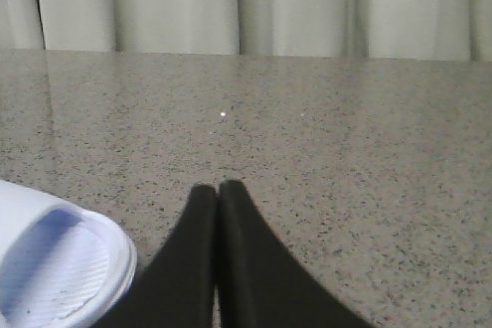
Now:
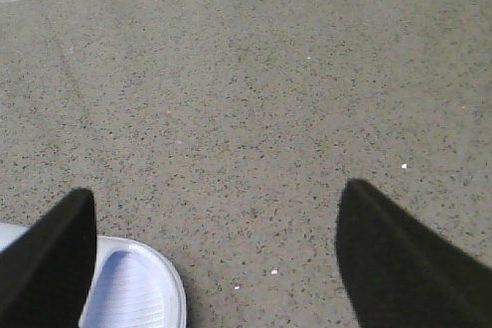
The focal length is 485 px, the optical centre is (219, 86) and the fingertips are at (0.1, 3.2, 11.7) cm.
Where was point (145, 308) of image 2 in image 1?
[87, 270]
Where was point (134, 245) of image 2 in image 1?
[90, 212]
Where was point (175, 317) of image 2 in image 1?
[113, 282]
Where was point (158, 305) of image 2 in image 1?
[102, 270]
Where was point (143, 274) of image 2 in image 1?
[93, 241]
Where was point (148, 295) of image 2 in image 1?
[94, 260]
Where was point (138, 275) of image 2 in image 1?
[88, 242]
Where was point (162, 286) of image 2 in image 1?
[111, 255]
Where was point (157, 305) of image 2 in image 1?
[101, 270]
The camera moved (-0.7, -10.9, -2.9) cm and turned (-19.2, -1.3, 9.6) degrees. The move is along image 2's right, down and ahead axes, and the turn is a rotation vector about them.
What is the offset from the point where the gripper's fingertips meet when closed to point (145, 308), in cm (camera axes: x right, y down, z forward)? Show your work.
In image 1: (87, 270)
Lens distortion: small
Corrected for the turn = (87, 270) rotated by (19.2, 1.3, -9.6) degrees = (125, 116)
Shift in y = 116 - 308 = -192 px
Pixels from centre = 116 - 86 = 30 px
Depth = (focal length * move down - pixels from centre * move ahead) / shift = (485 * (-10.9) - 30 * (-2.9)) / (-192) = (-5286.5 - (-87)) / (-192) = -5199.5 / (-192) = 27.1 cm
Right of the camera = (x - centre x) * depth / focal length = (145 - 219) * 27.1 / 485 = -4.1 cm
Down from the camera = (y - centre y) * depth / focal length = (308 - 86) * 27.1 / 485 = 12.4 cm
Offset = (right, down, depth) - fingertips = (-4.1, 12.4, 27.1) - (0.1, 3.2, 11.7) = (-4.2, 9.2, 15.4) cm
Between the fingers? no
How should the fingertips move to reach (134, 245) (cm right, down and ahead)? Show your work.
In image 1: (90, 212)
Lens distortion: small
Corrected for the turn = (90, 212) rotated by (19.2, 1.3, -9.6) degrees = (115, 65)
Shift in y = 65 - 245 = -180 px
Pixels from centre = 65 - 86 = -21 px
Depth = (focal length * move down - pixels from centre * move ahead) / shift = (485 * (-10.9) - (-21) * (-2.9)) / (-180) = (-5286.5 - 60.9) / (-180) = -5347.4 / (-180) = 29.7 cm
Right of the camera = (x - centre x) * depth / focal length = (134 - 219) * 29.7 / 485 = -5.2 cm
Down from the camera = (y - centre y) * depth / focal length = (245 - 86) * 29.7 / 485 = 9.7 cm
Offset = (right, down, depth) - fingertips = (-5.2, 9.7, 29.7) - (0.1, 3.2, 11.7) = (-5.3, 6.5, 18.0) cm
Between the fingers? no
